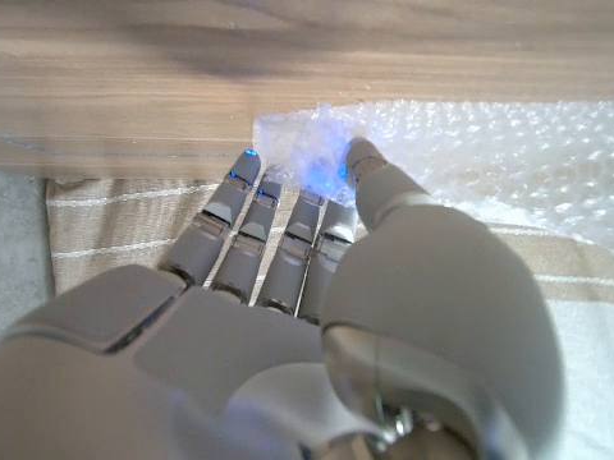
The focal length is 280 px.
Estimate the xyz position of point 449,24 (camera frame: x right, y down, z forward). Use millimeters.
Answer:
(66, -88, 138)

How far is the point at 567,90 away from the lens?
0.207 m

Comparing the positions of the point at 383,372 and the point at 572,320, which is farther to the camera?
the point at 572,320

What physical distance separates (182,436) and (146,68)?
188mm

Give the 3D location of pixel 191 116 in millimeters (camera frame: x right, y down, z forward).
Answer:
(-103, -92, 250)

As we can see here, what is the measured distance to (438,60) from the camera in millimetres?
168

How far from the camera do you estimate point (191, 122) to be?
263mm

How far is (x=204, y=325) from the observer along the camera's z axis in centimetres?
6.3

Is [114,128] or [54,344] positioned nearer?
[54,344]

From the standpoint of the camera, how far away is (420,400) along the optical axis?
0.154 ft

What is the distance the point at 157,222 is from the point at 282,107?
21.52 inches

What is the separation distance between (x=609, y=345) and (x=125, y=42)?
3.895 feet

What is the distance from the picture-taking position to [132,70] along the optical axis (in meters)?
0.171

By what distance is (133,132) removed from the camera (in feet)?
0.964

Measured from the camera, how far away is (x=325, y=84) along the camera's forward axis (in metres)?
0.194

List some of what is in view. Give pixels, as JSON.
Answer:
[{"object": "wrap", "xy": [495, 152]}]

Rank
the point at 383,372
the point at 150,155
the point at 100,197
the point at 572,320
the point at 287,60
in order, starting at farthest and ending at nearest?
the point at 572,320, the point at 100,197, the point at 150,155, the point at 287,60, the point at 383,372

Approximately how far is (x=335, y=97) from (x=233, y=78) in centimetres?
7.5
